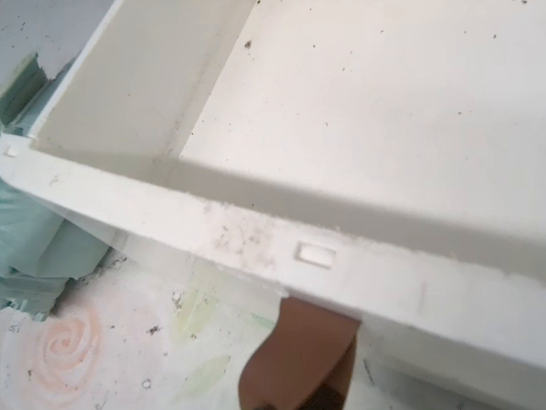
<question>What is the range offset of the surface at x=1, y=249 behind the open bottom drawer at x=311, y=245 (cm)? Answer in a sentence.</question>
<answer>Relative to the camera, the surface at x=1, y=249 is deeper than the open bottom drawer at x=311, y=245 by 7.8 cm.</answer>
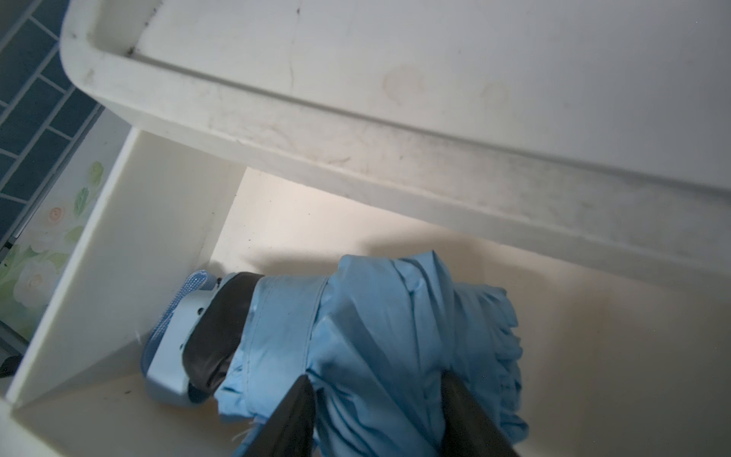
<question>What is the range offset of the surface at x=115, y=284 behind the surface at x=351, y=120 (cm)? Answer in a sentence.</question>
<answer>Relative to the camera, the surface at x=115, y=284 is deeper than the surface at x=351, y=120 by 4.2 cm.</answer>
